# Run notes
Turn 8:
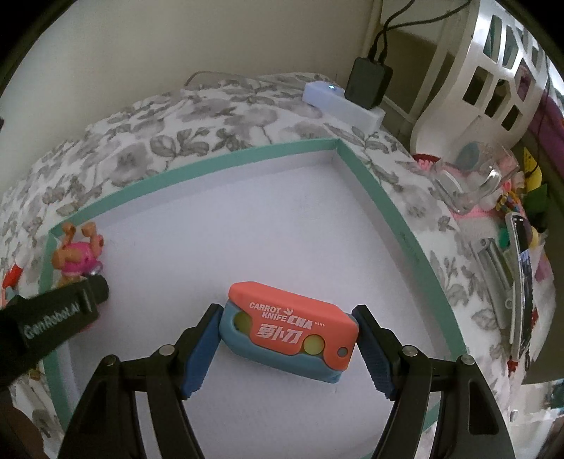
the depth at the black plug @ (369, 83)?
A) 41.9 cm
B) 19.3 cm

B)

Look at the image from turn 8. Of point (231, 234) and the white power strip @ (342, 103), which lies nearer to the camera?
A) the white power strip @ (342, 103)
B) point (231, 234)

B)

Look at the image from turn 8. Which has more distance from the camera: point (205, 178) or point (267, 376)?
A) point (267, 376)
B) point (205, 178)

B)

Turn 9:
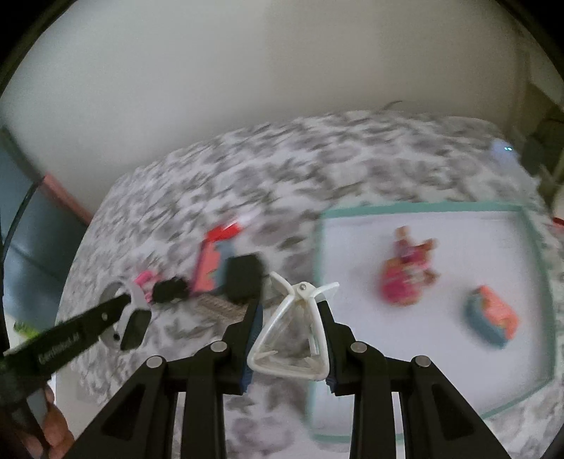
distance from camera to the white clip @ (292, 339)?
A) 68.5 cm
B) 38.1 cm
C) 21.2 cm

C)

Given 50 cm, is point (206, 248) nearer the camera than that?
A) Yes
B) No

A)

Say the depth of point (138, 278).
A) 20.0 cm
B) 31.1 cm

B)

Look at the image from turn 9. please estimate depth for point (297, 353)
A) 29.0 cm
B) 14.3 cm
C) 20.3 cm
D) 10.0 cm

C)

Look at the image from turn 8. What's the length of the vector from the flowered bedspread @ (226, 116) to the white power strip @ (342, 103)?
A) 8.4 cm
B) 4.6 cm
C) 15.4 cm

C)

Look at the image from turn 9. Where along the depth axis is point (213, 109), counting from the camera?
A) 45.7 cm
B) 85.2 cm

A)

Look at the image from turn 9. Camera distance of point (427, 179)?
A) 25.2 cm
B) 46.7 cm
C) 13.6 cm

A)

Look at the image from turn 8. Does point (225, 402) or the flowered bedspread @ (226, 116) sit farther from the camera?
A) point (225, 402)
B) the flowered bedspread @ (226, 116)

B)

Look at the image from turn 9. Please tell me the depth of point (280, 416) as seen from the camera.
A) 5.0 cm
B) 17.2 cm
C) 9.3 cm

B)

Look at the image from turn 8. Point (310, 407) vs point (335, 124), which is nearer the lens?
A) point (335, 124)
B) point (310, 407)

B)

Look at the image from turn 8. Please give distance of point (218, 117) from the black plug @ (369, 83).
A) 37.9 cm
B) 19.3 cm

B)

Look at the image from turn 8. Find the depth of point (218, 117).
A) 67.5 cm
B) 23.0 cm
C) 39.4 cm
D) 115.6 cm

B)

